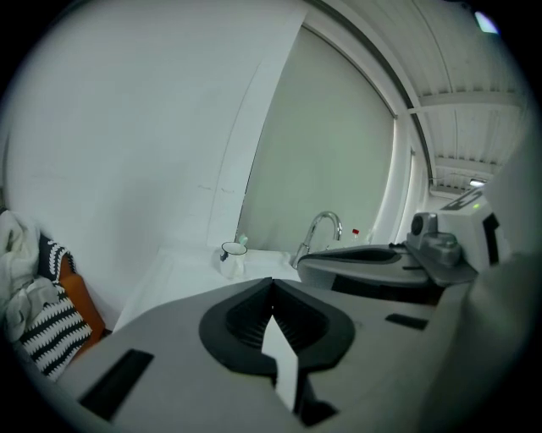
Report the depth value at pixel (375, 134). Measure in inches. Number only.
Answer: 35.3
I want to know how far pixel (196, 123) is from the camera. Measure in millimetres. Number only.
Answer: 310
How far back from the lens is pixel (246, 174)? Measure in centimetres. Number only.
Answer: 40.6
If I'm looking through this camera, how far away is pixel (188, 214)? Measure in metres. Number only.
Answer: 0.365
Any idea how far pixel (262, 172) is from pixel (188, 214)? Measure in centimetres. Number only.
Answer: 37.3
